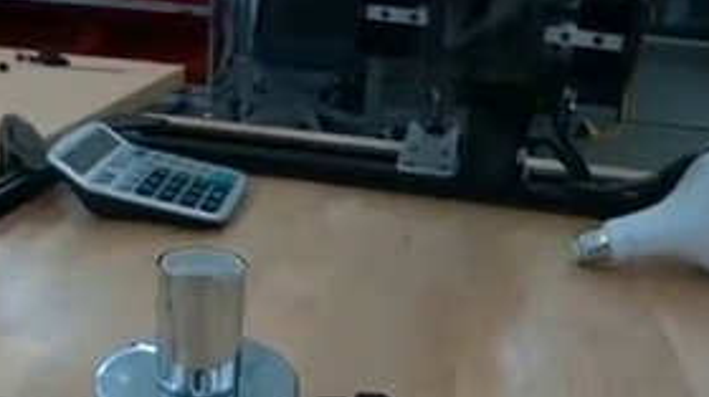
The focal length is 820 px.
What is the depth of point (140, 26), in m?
3.56
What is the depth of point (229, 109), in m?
3.86
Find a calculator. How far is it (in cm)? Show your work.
Pixel: (135, 183)
Edges: (49, 152), (231, 214)
Span in the image = √((231 − 49)² + (214 − 152)²) = 192 px
Physical span ≈ 14.6 cm
Depth = focal length × physical span / span in the image = 820 × 14.6 / 192 = 62.4 cm
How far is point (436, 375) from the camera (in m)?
0.45
